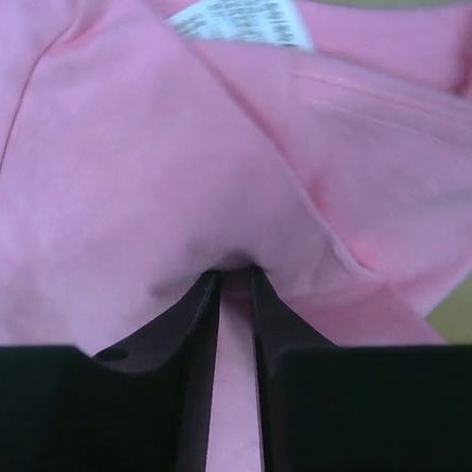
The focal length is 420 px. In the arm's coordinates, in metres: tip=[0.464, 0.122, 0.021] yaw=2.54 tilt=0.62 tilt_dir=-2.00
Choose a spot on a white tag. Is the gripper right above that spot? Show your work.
White tag: pixel (254, 8)
Going straight down, the gripper lands at: (232, 275)
Error right in the picture ≈ 0.009 m
Error up in the picture ≈ 0.087 m
Picture right, in the arm's axes = (cos(yaw), sin(yaw)) = (cos(2.54), sin(2.54)) = (-0.824, 0.566)
Picture up, in the arm's axes = (-sin(yaw), cos(yaw)) = (-0.566, -0.824)
Move = error right × picture right + error up × picture up = 0.009 × (-0.824, 0.566) + 0.087 × (-0.566, -0.824) = (-0.057, -0.067) m
Target = tip + move = (0.464, 0.122) + (-0.057, -0.067) = (0.407, 0.055) m
Distance to move = √((-0.057)² + (-0.067)²) = 0.088 m
Lined up (within 0.02 m)? 0.088 ≥ 0.02, so no
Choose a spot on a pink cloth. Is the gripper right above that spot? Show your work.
Pink cloth: pixel (102, 158)
Going straight down, the gripper lands at: (232, 275)
Error right in the picture ≈ -0.042 m
Error up in the picture ≈ 0.043 m
Picture right, in the arm's axes = (cos(yaw), sin(yaw)) = (cos(2.54), sin(2.54)) = (-0.824, 0.566)
Picture up, in the arm's axes = (-sin(yaw), cos(yaw)) = (-0.566, -0.824)
Move = error right × picture right + error up × picture up = -0.042 × (-0.824, 0.566) + 0.043 × (-0.566, -0.824) = (0.010, -0.059) m
Target = tip + move = (0.464, 0.122) + (0.010, -0.059) = (0.474, 0.063) m
Distance to move = √(0.010² + (-0.059)²) = 0.060 m
Lined up (within 0.02 m)? 0.060 ≥ 0.02, so no
